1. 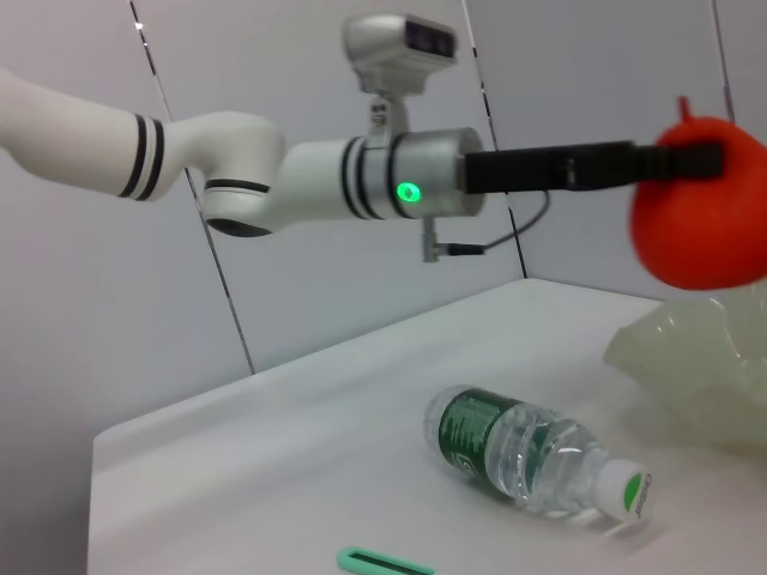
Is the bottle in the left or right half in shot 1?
Right
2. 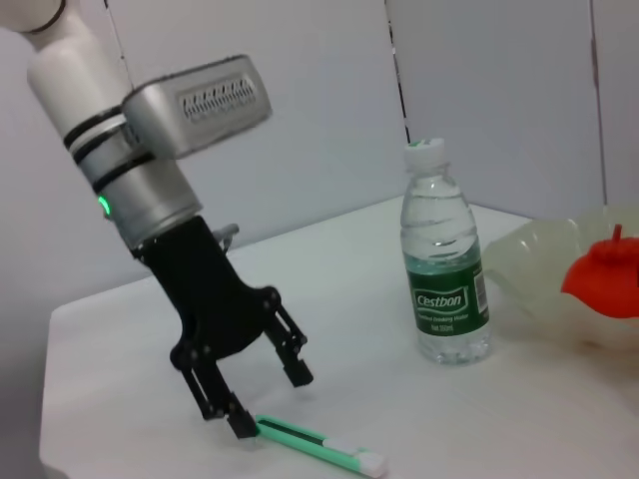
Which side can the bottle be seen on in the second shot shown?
Right
